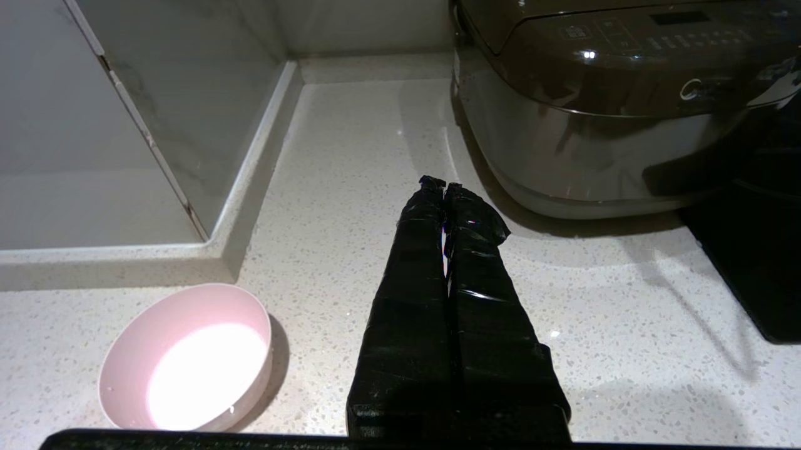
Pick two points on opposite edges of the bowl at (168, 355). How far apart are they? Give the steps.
True size ~ 11.8 cm
Opposite edges: (106, 354), (272, 358)
Size in pixels = sqrt((272 - 106)**2 + (358 - 354)**2) = 166 px
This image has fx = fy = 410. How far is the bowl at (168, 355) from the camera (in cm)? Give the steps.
Distance = focal length * true size / size in pixels = 410 * 11.8 / 166 = 29.1 cm
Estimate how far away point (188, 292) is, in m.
0.325
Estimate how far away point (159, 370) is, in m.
0.317
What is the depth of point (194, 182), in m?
0.320
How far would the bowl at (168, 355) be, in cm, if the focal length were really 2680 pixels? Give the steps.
Distance = focal length * true size / size in pixels = 2680 * 11.8 / 166 = 190.5 cm
